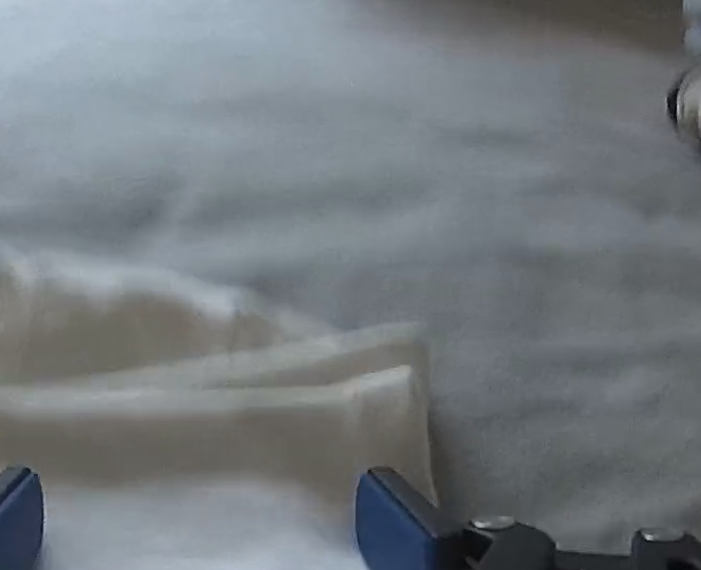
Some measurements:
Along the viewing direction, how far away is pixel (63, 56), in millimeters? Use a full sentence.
Pixel (63, 56) has a depth from the camera of 521 mm.
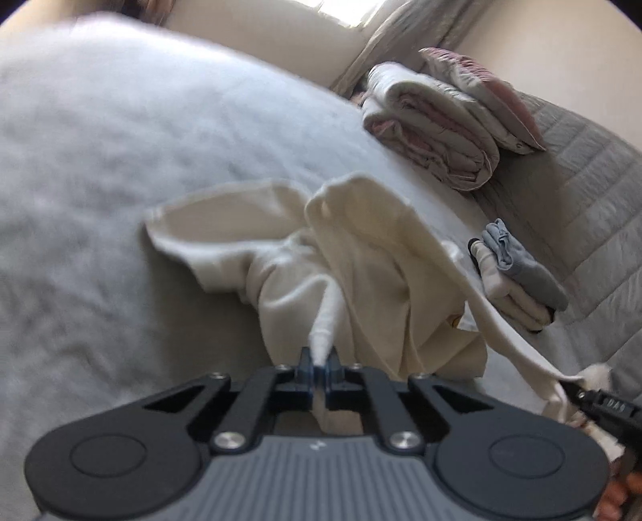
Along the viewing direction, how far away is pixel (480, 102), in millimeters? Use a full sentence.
Pixel (480, 102) has a depth from the camera of 785 mm.
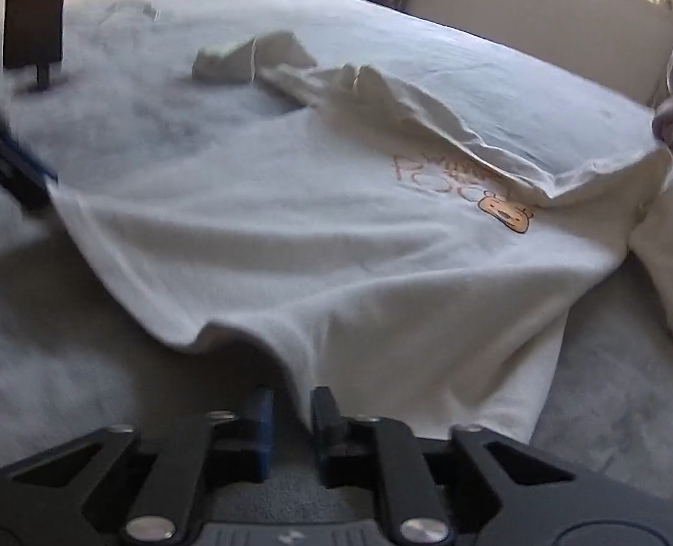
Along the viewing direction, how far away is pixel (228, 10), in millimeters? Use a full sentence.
Pixel (228, 10) has a depth from the camera of 1021 mm.
